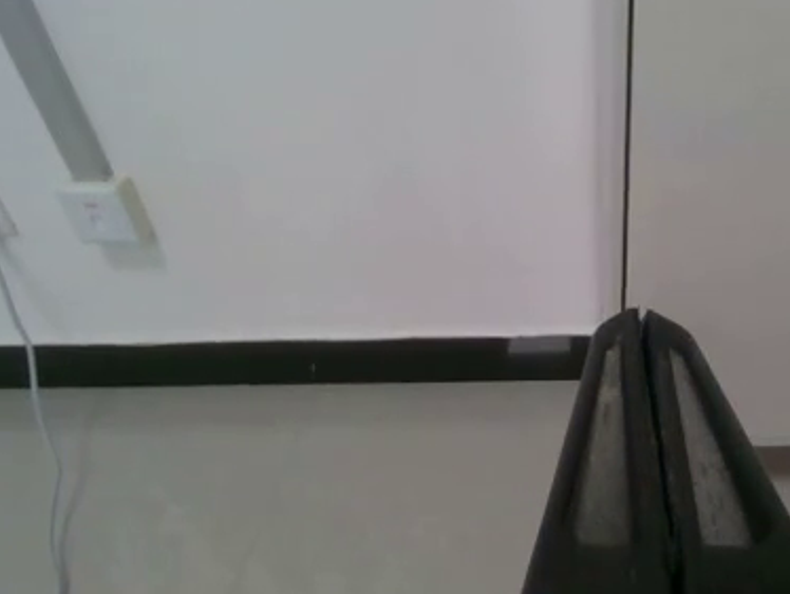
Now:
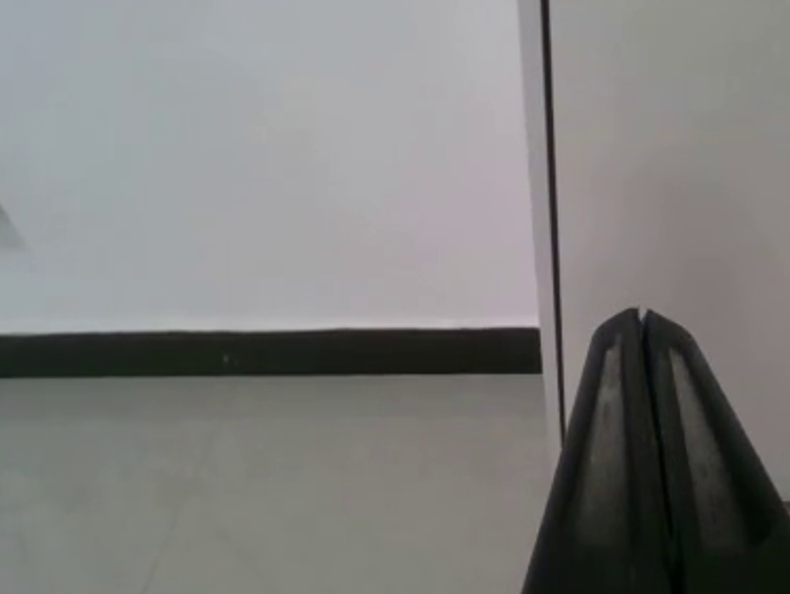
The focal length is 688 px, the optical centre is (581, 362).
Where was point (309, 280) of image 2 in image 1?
[396, 292]
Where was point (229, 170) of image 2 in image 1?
[344, 199]
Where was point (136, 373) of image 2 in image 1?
[238, 379]
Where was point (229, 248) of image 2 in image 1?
[334, 265]
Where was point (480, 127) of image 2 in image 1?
[546, 162]
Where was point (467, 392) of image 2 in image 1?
[522, 391]
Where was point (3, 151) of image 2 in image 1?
[168, 185]
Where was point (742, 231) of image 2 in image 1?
[763, 195]
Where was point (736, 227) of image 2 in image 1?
[759, 192]
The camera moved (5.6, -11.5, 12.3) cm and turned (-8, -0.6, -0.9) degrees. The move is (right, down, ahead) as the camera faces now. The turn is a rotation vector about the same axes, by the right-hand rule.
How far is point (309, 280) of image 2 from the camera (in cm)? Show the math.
In image 1: (396, 292)
Lens distortion: small
Corrected for the turn = (396, 292) rotated by (8, 0.6, 0.9) degrees = (401, 190)
Parallax in x = 401 - 309 = 92 px
Pixels from centre = 401 - 581 = -180 px
Depth = (focal length * move right - pixels from centre * move ahead) / parallax = (688 * 5.6 - (-180) * 12.3) / 92 = (3852.8 - (-2214)) / 92 = 6066.8 / 92 = 65.9 cm
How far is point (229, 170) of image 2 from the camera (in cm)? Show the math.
In image 1: (344, 199)
Lens distortion: small
Corrected for the turn = (344, 199) rotated by (8, 0.6, 0.9) degrees = (345, 90)
Parallax in x = 345 - 229 = 116 px
Pixels from centre = 345 - 581 = -236 px
Depth = (focal length * move right - pixels from centre * move ahead) / parallax = (688 * 5.6 - (-236) * 12.3) / 116 = (3852.8 - (-2902.8)) / 116 = 6755.6 / 116 = 58.2 cm
